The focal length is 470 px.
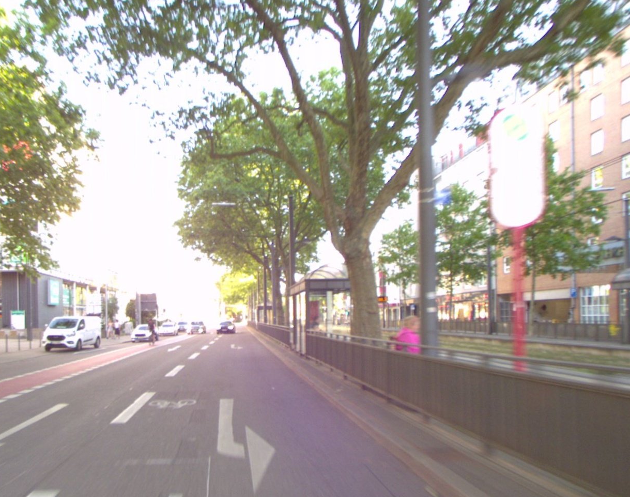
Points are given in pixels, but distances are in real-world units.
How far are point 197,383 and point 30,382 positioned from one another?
5.20 m

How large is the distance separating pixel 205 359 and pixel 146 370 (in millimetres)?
3746

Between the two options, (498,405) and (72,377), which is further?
(72,377)

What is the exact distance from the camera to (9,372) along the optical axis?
47.4 ft

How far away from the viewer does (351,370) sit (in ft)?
31.0

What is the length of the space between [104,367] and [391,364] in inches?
496

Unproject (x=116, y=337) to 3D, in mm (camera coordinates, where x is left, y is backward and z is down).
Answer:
(17678, -38382, 7649)

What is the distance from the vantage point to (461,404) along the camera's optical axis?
199 inches

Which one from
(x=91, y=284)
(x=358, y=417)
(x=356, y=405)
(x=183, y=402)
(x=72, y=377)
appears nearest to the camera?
(x=358, y=417)

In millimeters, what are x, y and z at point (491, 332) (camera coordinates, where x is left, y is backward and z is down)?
(-11079, -33448, 5702)

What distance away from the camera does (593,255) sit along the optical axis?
2931 cm

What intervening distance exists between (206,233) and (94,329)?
369 inches

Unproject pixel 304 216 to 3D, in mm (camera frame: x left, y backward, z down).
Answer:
(1129, -33839, -2102)

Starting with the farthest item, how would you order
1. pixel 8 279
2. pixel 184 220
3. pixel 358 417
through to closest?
pixel 8 279 → pixel 184 220 → pixel 358 417

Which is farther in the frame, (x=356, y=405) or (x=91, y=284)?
(x=91, y=284)

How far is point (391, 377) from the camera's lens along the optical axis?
23.4ft

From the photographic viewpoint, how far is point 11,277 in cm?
4165

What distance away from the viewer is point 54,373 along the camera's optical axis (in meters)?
14.2

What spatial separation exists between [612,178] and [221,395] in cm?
4106

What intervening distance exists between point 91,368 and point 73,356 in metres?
6.95

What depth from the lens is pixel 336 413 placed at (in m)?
7.65

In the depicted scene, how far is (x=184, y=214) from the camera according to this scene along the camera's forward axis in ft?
108

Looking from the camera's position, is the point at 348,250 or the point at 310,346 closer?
the point at 348,250
